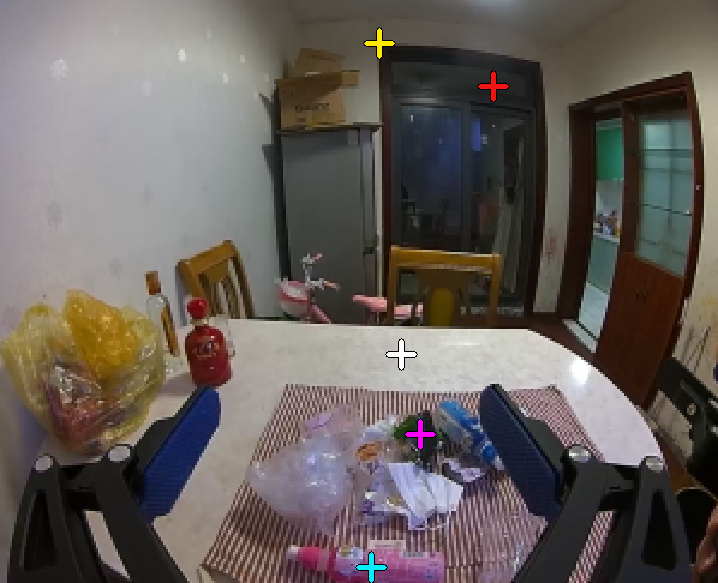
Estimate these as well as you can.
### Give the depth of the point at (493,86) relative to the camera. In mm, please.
Around 2308 millimeters

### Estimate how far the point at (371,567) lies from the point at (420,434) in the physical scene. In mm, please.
Around 216 millimeters

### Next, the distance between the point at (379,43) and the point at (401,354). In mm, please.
Around 2691 millimeters

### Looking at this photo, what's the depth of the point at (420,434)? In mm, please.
Around 423 millimeters

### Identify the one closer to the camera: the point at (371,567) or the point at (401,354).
The point at (371,567)

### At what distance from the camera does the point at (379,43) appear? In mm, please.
Around 2145 millimeters

